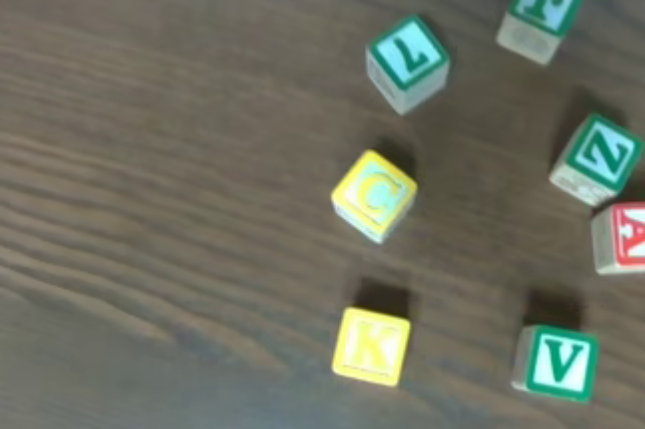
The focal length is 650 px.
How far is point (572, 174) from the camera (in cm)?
31.4
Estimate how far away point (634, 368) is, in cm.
32.5
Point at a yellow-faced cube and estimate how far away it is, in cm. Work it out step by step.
Position in the image: (374, 338)
Edges: (337, 339), (404, 354)
Size in the image = √((404 − 337)² + (354 − 339)²) = 69 px
Real size ≈ 3.0 cm
Depth = focal length × real size / size in the image = 650 × 3.0 / 69 = 28.3 cm
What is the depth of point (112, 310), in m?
0.321
